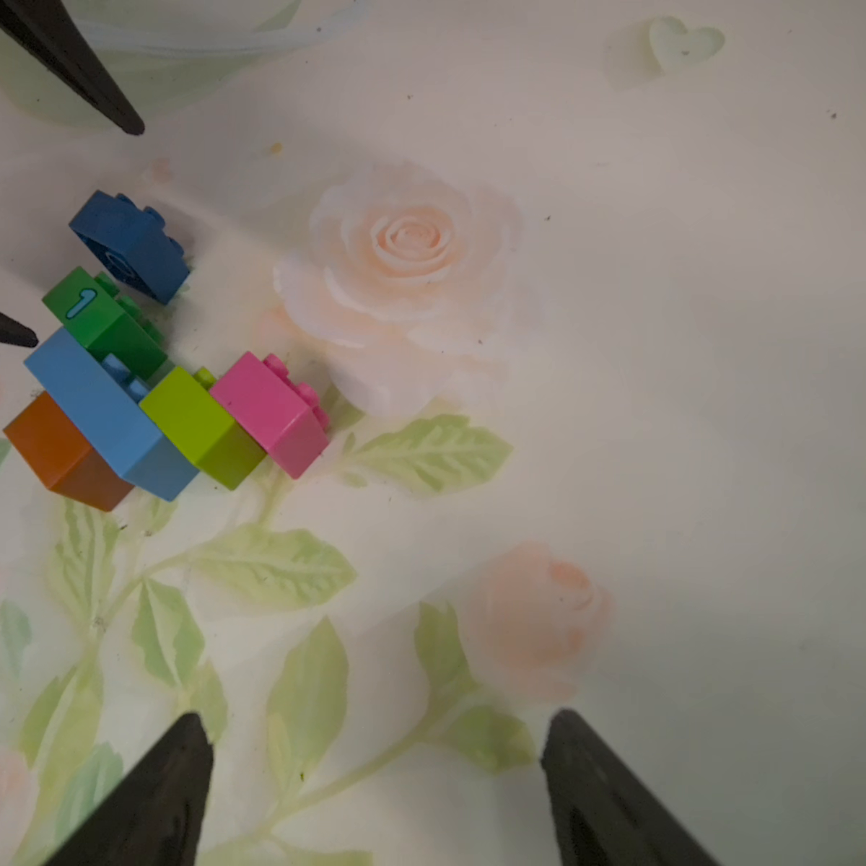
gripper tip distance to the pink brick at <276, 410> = 9.7 centimeters
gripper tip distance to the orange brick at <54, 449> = 14.2 centimeters
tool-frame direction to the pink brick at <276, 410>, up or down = up
